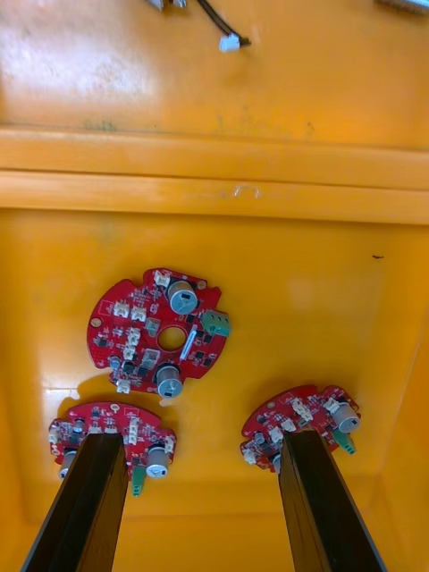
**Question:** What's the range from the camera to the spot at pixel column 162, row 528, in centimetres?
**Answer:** The depth is 29.7 centimetres.

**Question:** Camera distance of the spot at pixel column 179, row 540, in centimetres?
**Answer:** The camera is 29.2 centimetres from the spot at pixel column 179, row 540.

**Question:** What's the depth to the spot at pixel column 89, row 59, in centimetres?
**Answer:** 18.4 centimetres or so.

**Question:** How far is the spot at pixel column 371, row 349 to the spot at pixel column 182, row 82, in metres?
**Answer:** About 0.219 metres.

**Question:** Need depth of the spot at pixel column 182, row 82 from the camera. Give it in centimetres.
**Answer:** Close to 19.1 centimetres.

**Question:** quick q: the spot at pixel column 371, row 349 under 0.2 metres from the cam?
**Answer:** No.

